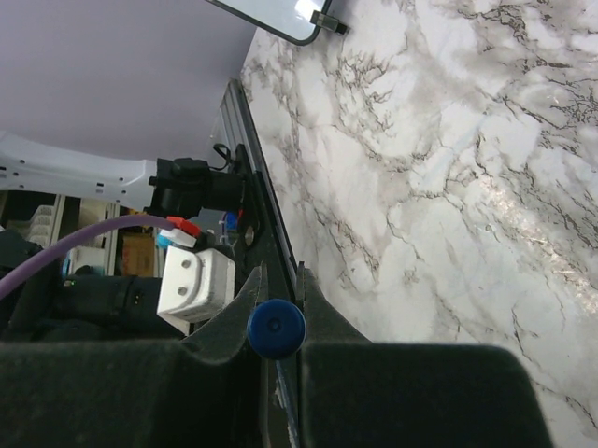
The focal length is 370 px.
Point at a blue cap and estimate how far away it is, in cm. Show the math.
Position in the image: (277, 322)
Edges: (247, 329), (305, 329)
Size in the image = 305 − 247 = 58 px
Real size ≈ 1.3 cm
Depth = focal length × real size ÷ size in the image = 370 × 1.3 ÷ 58 = 8.3 cm
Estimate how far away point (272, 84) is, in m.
0.562
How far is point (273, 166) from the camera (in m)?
0.527
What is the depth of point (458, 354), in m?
0.033
